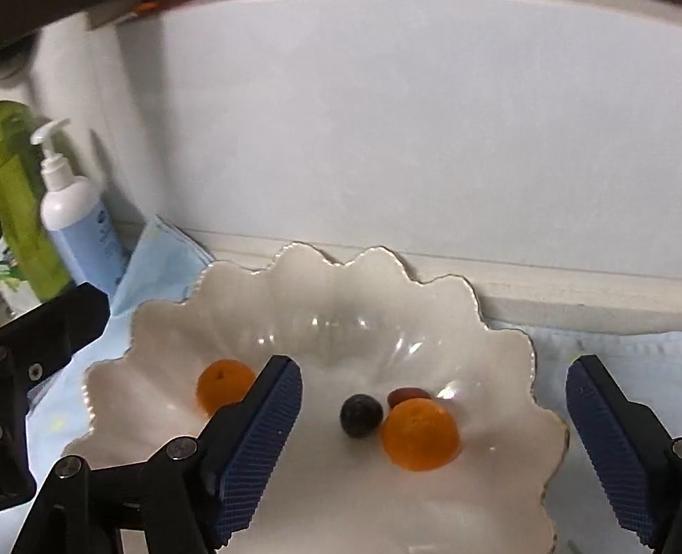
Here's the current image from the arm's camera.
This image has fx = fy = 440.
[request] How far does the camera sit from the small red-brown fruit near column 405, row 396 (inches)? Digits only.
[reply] 10.7
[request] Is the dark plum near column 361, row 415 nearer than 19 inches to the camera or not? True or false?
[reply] True
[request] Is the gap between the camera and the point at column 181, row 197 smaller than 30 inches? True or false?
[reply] True
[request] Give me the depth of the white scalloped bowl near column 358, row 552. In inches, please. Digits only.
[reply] 8.4
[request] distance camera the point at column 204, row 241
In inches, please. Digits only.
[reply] 14.8
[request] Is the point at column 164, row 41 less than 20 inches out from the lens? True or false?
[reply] True
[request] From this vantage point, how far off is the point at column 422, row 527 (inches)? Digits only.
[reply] 8.6
